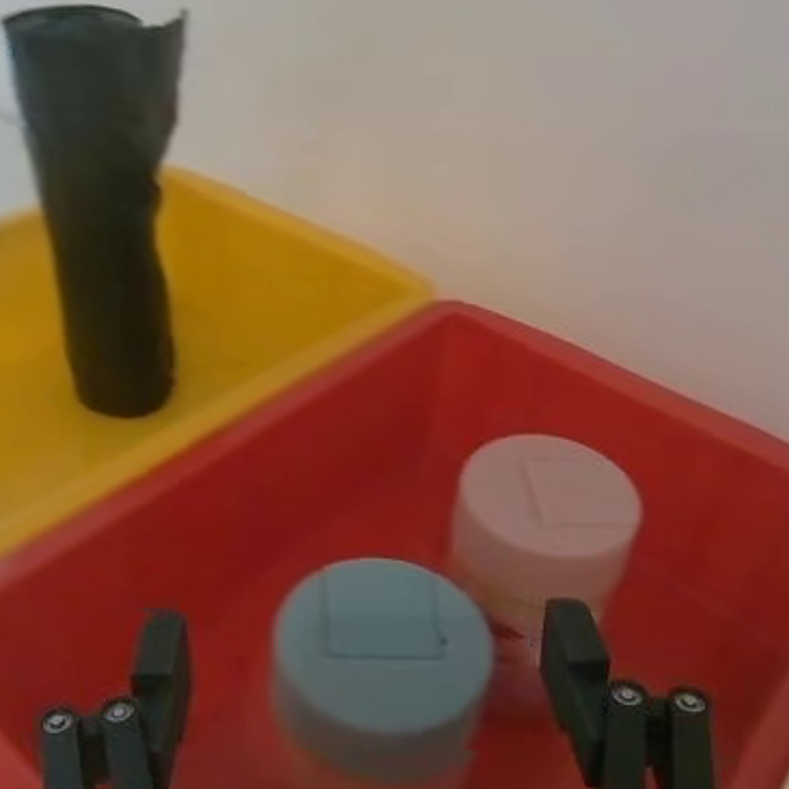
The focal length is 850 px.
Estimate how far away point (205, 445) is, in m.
0.28
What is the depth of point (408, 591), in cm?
20.2
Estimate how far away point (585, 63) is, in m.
0.35
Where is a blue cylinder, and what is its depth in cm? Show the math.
Pixel: (382, 665)
Edge pixels: (347, 780), (406, 563)
Apparent size = √((406 − 347)² + (780 − 563)²) = 225 px
Real size ≈ 5.1 cm
Depth = focal length × real size ÷ apparent size = 850 × 5.1 ÷ 225 = 19.3 cm
